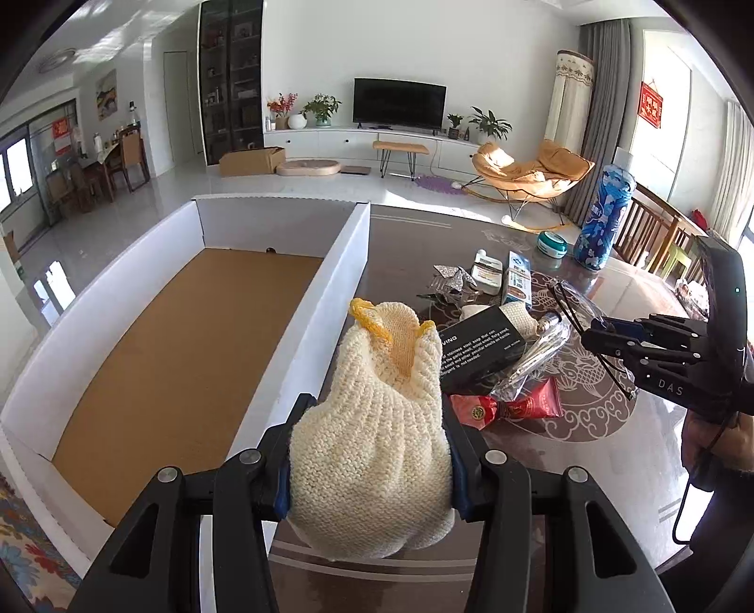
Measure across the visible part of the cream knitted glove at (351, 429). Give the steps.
Actual span ≈ 4.8 cm
Edges: (291, 433), (442, 424)
Span in pixels = √((442 − 291)² + (433 − 424)²) = 151 px
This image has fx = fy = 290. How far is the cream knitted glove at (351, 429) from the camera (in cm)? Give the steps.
Depth = focal length × actual span / span in pixels = 290 × 4.8 / 151 = 9.2 cm
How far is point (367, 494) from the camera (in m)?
0.072
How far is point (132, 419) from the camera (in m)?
0.232
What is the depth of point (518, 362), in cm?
27.1
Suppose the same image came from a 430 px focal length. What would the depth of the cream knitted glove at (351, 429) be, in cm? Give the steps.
Depth = focal length × actual span / span in pixels = 430 × 4.8 / 151 = 13.7 cm
